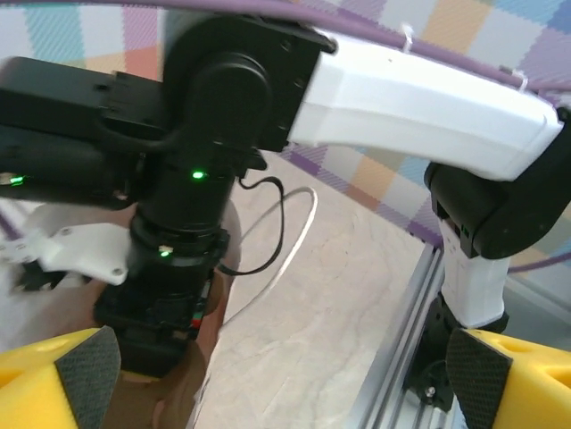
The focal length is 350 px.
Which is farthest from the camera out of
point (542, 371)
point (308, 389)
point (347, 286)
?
point (347, 286)

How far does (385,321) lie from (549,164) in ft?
1.34

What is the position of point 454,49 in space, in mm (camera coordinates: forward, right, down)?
(623, 313, -298)

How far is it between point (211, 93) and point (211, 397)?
0.41 metres

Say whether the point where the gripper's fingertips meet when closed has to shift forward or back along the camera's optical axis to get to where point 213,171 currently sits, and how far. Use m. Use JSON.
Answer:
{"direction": "forward", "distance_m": 0.085}

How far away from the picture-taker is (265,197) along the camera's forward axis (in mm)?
736

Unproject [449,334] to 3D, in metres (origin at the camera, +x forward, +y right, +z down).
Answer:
(0.507, 0.246, 0.173)

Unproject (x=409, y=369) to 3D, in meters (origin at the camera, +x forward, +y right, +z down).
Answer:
(0.535, 0.199, 0.236)

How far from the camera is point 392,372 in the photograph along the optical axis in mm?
526

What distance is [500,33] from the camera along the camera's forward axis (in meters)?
0.58

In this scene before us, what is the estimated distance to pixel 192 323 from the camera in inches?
9.15

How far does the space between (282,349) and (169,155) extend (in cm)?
40.7

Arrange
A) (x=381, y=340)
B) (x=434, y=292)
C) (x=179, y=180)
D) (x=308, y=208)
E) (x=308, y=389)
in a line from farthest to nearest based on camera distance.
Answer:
1. (x=308, y=208)
2. (x=434, y=292)
3. (x=381, y=340)
4. (x=308, y=389)
5. (x=179, y=180)

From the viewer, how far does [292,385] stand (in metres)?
0.47

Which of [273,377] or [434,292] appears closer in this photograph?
[273,377]

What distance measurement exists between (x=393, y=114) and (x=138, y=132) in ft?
0.43

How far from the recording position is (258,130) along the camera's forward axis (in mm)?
157

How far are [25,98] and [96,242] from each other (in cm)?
11.8

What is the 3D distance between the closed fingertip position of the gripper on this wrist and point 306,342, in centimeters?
45.9

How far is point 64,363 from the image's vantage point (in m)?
0.07

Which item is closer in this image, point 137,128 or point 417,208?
point 137,128

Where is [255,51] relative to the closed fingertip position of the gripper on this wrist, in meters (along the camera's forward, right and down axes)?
(0.049, -0.011, -0.102)

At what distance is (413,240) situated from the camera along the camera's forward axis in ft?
2.50

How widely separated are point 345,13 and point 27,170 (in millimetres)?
718

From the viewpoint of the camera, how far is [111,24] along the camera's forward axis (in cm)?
65.2

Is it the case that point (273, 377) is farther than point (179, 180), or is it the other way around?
point (273, 377)

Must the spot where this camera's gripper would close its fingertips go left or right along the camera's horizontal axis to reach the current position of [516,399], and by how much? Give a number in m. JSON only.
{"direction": "right", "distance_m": 0.046}
